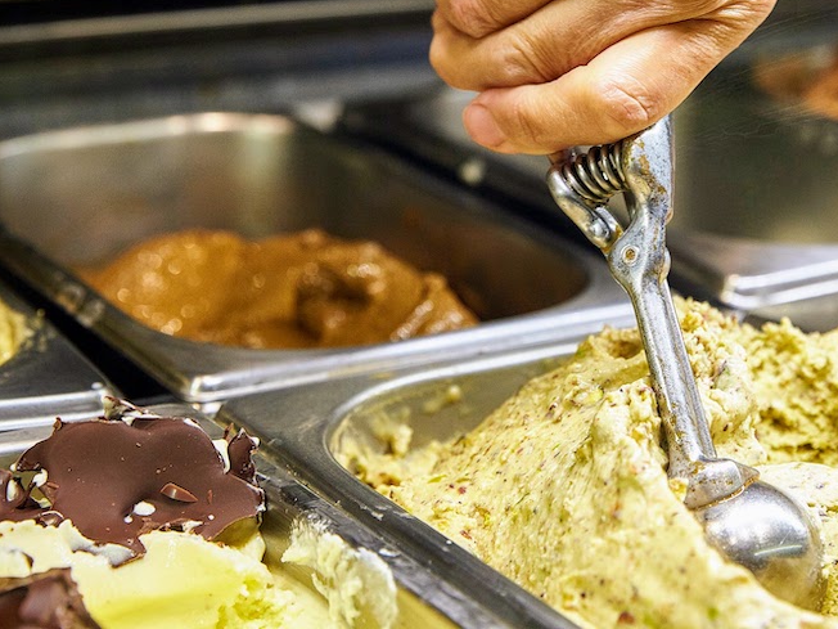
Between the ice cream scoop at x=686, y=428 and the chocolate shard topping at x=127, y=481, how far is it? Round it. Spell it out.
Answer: six inches
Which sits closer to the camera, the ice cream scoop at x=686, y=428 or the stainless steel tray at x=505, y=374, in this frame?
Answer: the ice cream scoop
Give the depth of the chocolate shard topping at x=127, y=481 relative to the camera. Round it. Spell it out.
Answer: twenty-two inches
